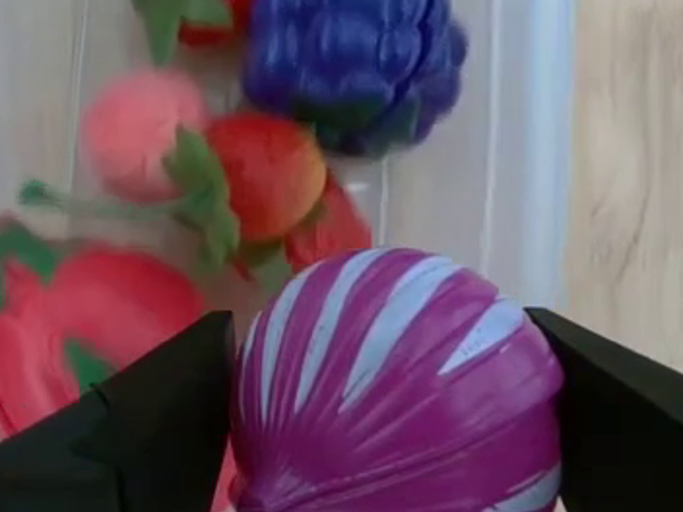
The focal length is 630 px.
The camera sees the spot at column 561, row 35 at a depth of 18.1 centimeters.
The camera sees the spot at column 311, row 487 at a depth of 8.0 centimeters.
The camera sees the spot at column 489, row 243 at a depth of 17.7 centimeters.
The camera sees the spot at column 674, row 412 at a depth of 7.0 centimeters.
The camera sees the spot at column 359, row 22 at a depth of 12.1 centimeters.
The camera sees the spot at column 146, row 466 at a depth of 6.5 centimeters.
